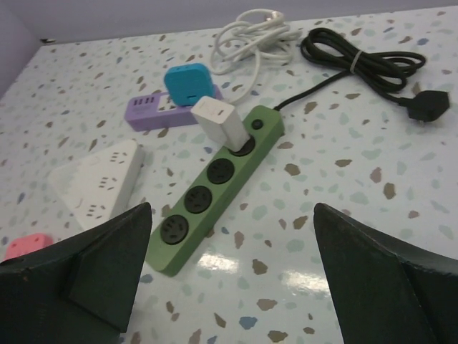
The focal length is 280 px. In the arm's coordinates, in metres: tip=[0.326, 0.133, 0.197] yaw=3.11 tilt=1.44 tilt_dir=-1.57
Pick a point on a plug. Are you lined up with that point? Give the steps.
Plug: pixel (426, 107)
Where the gripper would land if lowered vertically: (278, 281)
Error right in the image ≈ 0.186 m
Error up in the image ≈ 0.167 m
Image right, in the arm's axes = (cos(yaw), sin(yaw)) = (cos(3.11), sin(3.11)) = (-1.000, 0.032)
Image up, in the arm's axes = (-sin(yaw), cos(yaw)) = (-0.032, -1.000)
Move = error right × image right + error up × image up = 0.186 × (-1.000, 0.032) + 0.167 × (-0.032, -1.000) = (-0.191, -0.161) m
Goal = tip + move = (0.326, 0.133) + (-0.191, -0.161) = (0.135, -0.028) m
Distance to move = √((-0.191)² + (-0.161)²) = 0.250 m
Lined up (within 0.02 m)? 0.250 ≥ 0.02, so no
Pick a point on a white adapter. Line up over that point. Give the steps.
White adapter: pixel (217, 116)
Where the gripper would land if lowered vertically: (278, 281)
Error right in the image ≈ -0.043 m
Error up in the image ≈ 0.163 m
Image right, in the arm's axes = (cos(yaw), sin(yaw)) = (cos(3.11), sin(3.11)) = (-1.000, 0.032)
Image up, in the arm's axes = (-sin(yaw), cos(yaw)) = (-0.032, -1.000)
Move = error right × image right + error up × image up = -0.043 × (-1.000, 0.032) + 0.163 × (-0.032, -1.000) = (0.038, -0.164) m
Goal = tip + move = (0.326, 0.133) + (0.038, -0.164) = (0.364, -0.031) m
Distance to move = √(0.038² + (-0.164)²) = 0.168 m
Lined up already (within 0.02 m)? 0.168 ≥ 0.02, so no
